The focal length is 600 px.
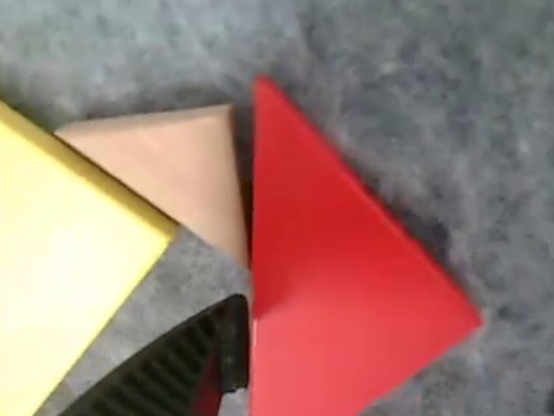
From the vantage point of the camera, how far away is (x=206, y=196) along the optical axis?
0.412ft

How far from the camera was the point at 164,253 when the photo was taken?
0.14 m

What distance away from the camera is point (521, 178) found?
0.13 metres

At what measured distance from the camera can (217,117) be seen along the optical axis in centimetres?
11.9

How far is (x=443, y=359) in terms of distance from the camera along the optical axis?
0.14m

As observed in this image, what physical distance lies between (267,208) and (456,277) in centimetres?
4.7

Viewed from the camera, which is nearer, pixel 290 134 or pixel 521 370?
pixel 290 134

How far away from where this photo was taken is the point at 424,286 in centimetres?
12.9

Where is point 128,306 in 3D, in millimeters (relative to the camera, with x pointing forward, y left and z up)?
(142, 35, -23)

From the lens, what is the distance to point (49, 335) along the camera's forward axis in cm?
13.8

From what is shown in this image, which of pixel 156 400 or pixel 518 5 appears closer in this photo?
pixel 156 400

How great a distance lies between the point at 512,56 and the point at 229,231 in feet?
0.23

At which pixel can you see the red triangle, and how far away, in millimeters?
(332, 298), 130 millimeters

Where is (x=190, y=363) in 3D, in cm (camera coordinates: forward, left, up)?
(10.5, 1.5, -2.7)

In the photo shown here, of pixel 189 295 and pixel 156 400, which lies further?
pixel 189 295

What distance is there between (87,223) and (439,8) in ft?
0.28

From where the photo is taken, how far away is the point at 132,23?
0.12 m

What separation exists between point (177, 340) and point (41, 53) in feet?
0.21
